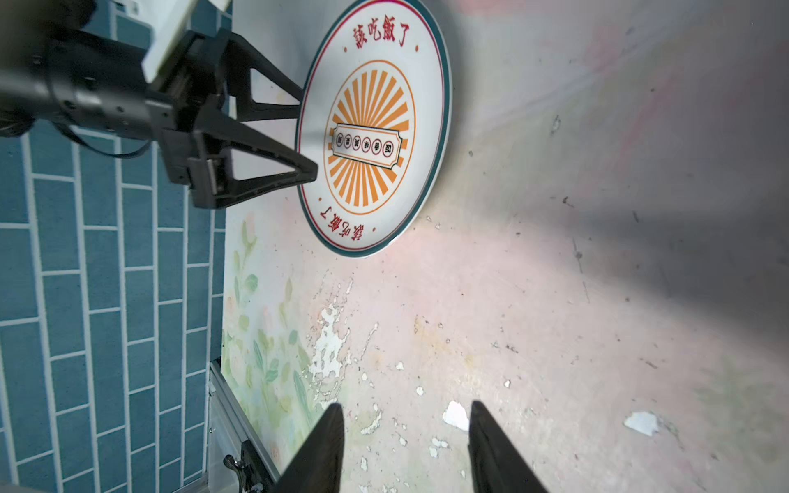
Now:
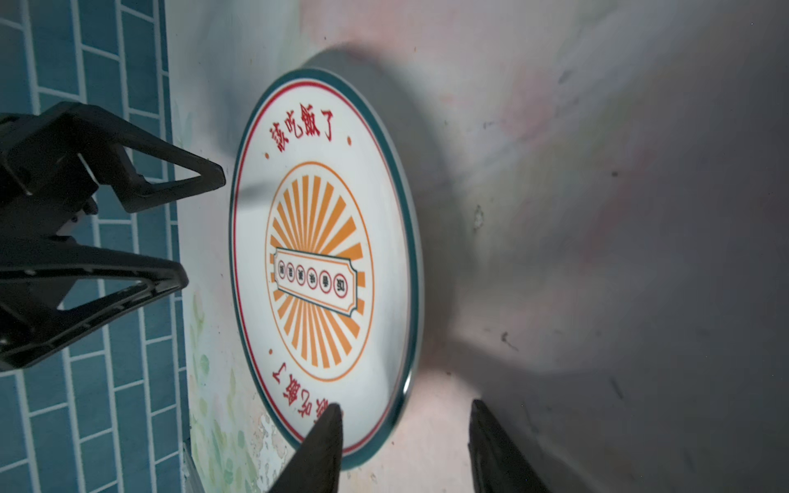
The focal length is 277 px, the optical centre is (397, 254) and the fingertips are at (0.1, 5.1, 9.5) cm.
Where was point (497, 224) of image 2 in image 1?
[570, 127]
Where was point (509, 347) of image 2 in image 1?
[566, 205]
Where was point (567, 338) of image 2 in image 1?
[610, 193]
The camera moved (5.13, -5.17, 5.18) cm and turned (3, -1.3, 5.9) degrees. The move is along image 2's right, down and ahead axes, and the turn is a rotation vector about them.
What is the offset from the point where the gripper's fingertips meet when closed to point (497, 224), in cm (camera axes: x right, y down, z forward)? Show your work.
In image 1: (570, 127)
Lens distortion: small, but non-square pixels can throw off triangulation
Estimated depth ≈ 8.7 cm
Right of the camera = (x - centre x) · depth / focal length = (497 - 397) · 8.7 / 277 = 3.1 cm
Down from the camera = (y - centre y) · depth / focal length = (224 - 254) · 8.7 / 277 = -0.9 cm
From the fingertips = (right, down, depth) - fingertips = (3.1, -0.9, 8.7) - (0.1, 5.1, 9.5) = (3.0, -6.0, -0.8) cm
Between the fingers? no
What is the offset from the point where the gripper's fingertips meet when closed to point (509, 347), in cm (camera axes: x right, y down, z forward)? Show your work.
In image 1: (566, 205)
Lens distortion: small, but non-square pixels can throw off triangulation
Estimated depth ≈ 8.7 cm
Right of the camera ≈ 3.5 cm
Down from the camera ≈ 2.7 cm
From the fingertips = (right, down, depth) - fingertips = (3.5, 2.7, 8.7) - (0.1, 5.1, 9.5) = (3.4, -2.4, -0.8) cm
Between the fingers? no
